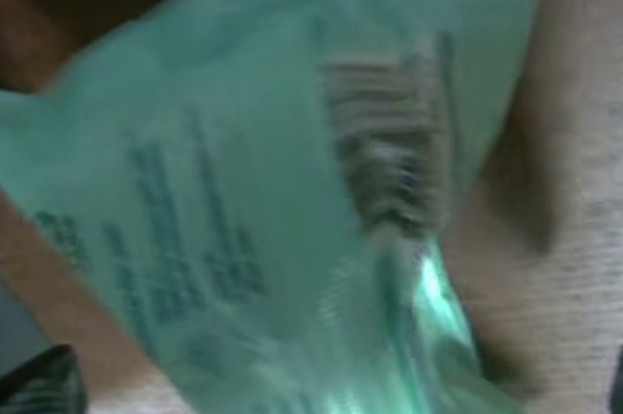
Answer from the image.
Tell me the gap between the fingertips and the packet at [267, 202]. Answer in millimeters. Roughly 43 mm
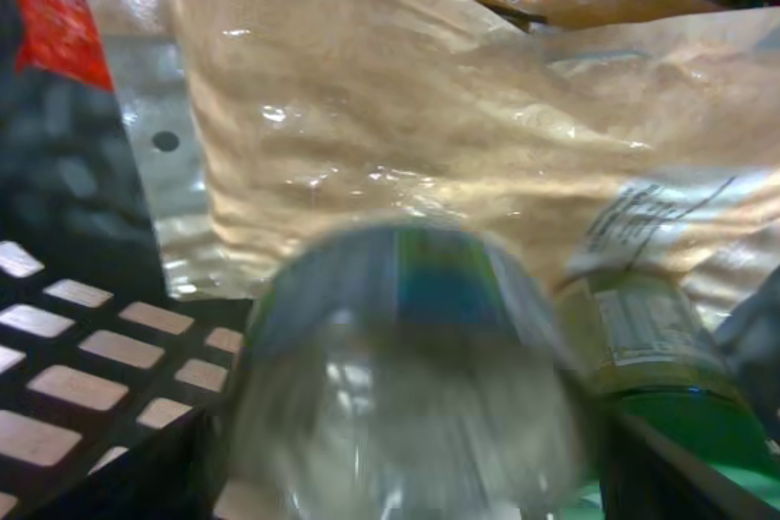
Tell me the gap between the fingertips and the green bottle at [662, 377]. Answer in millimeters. Roughly 91 mm
